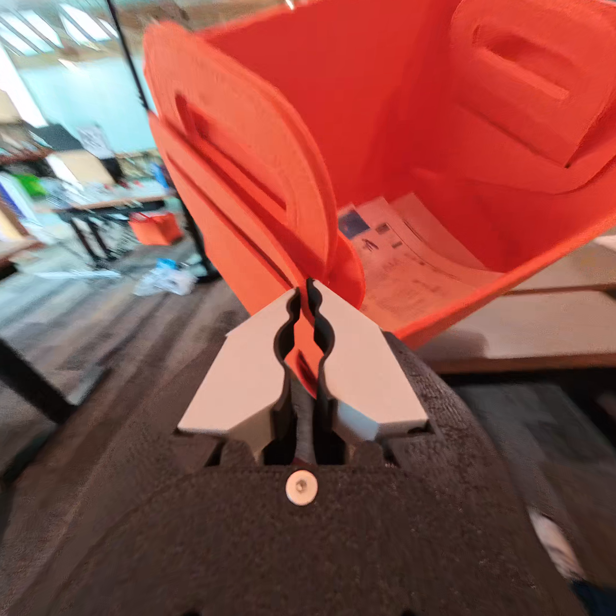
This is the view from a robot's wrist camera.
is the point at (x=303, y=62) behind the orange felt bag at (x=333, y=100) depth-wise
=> No.
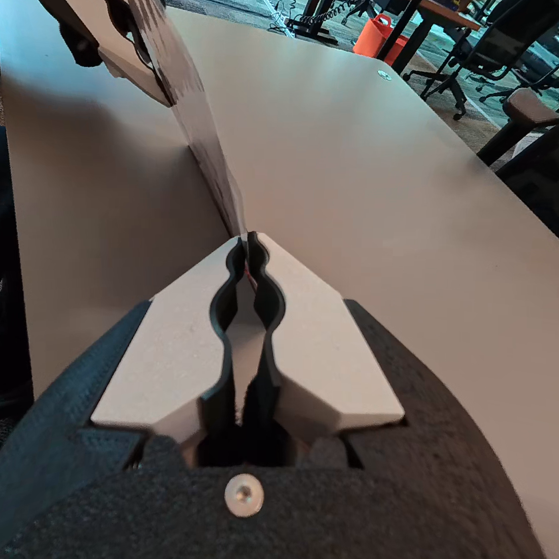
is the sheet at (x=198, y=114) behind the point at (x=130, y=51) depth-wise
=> No.
